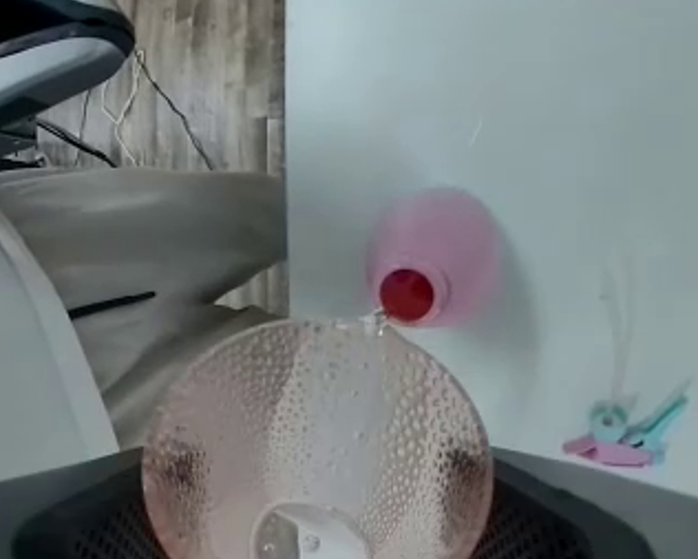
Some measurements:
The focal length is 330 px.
Q1. I'm wondering how far point (524, 376) is from the cup seen at (319, 467). Give it in meters. Format: JSON
A1. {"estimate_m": 0.242}

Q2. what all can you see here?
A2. a clear container with droplets on it, a pink bottle, pink and teal clips, a white table, someone's legs in beige pants, some cables and a wood-look floor.

Q3. please estimate depth for point (361, 74)
Give it in meters. Format: JSON
A3. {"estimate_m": 0.253}

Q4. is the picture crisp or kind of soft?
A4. it's kind of soft and a bit blurry, with muted colors.

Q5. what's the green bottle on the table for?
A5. the bottle is pink, not green

Q6. Tell me how far into the scene the cup seen at (319, 467) sits, measured from the camera. Give it in meters. Format: JSON
A6. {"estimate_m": 0.084}

